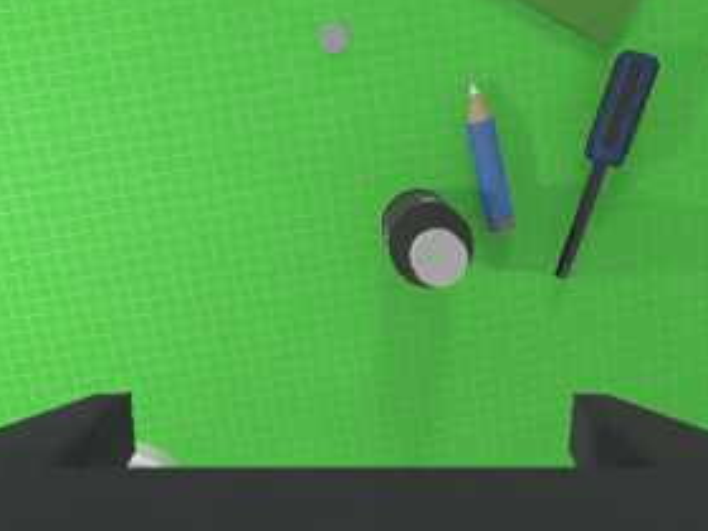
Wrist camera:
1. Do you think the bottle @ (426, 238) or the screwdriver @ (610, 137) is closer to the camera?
the bottle
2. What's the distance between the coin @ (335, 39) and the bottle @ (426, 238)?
15.9 centimetres
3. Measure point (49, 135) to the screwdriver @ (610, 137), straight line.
36.4 centimetres
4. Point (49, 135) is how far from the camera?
45.7 centimetres
